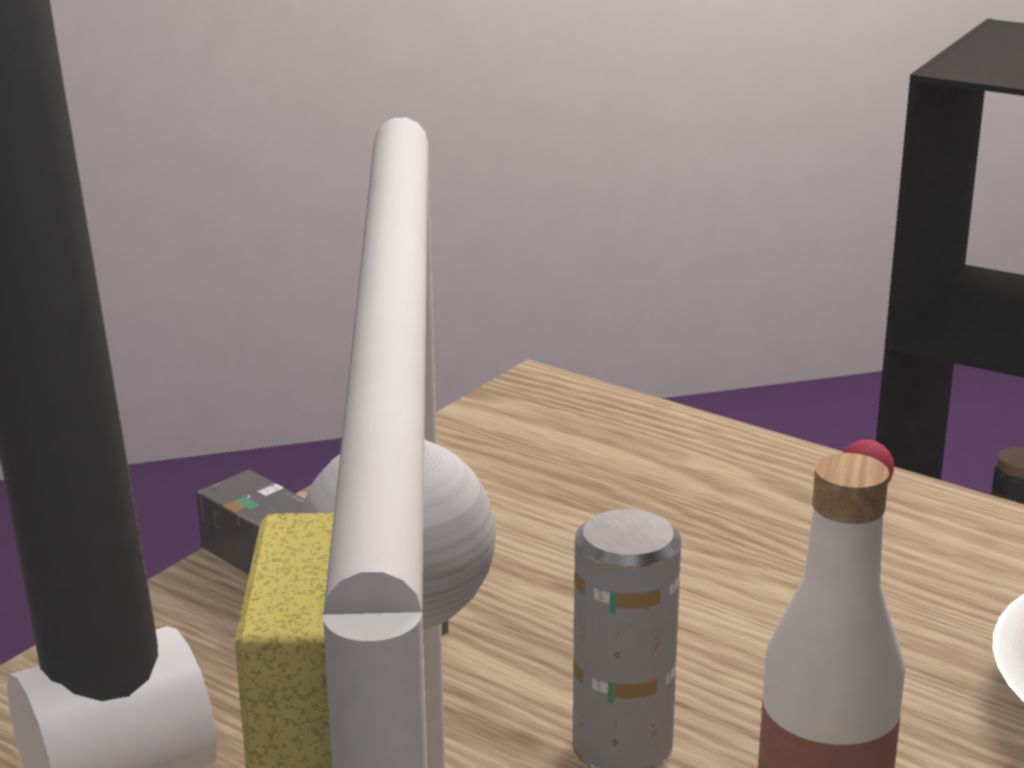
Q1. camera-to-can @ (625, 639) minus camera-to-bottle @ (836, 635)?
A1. about 5.3 inches

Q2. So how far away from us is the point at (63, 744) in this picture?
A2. about 28.8 inches

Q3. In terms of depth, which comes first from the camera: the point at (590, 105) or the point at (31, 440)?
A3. the point at (31, 440)

